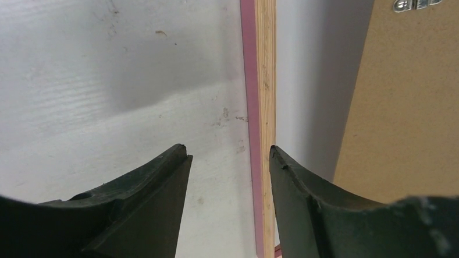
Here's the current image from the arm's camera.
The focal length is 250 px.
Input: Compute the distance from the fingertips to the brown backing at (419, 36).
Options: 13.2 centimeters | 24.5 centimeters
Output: 13.2 centimeters
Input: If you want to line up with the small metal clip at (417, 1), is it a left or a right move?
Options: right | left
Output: right
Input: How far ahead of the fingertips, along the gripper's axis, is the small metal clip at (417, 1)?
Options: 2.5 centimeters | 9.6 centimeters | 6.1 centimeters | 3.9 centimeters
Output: 6.1 centimeters
